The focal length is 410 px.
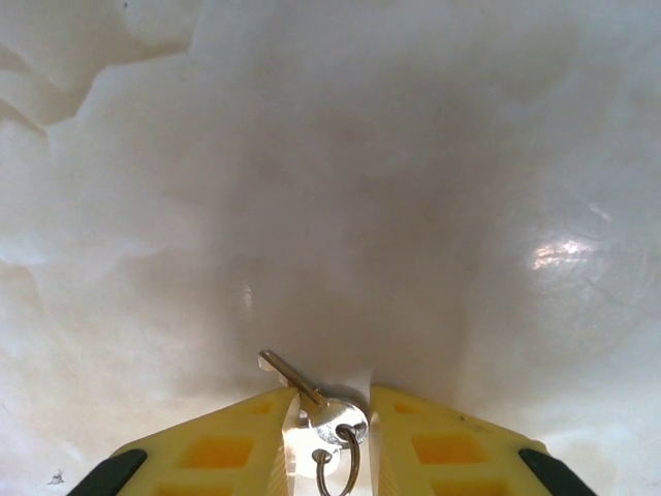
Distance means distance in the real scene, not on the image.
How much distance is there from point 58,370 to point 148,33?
86 mm

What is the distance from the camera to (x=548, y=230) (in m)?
0.069

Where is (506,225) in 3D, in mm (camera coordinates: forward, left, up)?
(70, -30, 5)

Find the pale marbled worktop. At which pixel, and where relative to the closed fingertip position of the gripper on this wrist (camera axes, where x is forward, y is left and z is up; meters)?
[341, 155], offset (-0.024, -0.001, 0.052)

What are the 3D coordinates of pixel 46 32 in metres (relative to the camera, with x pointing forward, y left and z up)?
(0.069, 0.048, 0.038)

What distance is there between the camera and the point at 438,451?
72 millimetres

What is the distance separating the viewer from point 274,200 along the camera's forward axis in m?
0.075

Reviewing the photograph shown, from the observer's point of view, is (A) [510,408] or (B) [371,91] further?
(A) [510,408]

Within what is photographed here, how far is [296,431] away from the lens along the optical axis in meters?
0.089

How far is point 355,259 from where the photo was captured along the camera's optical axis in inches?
3.04

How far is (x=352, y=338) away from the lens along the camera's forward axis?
85 mm

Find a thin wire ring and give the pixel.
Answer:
[337, 470]

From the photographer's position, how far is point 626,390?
7.9 centimetres

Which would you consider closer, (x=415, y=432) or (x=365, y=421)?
(x=415, y=432)

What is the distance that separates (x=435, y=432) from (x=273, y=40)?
0.231ft

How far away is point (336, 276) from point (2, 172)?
0.233ft

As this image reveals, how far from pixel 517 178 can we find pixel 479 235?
1.1 cm

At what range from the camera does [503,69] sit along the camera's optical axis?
0.060m
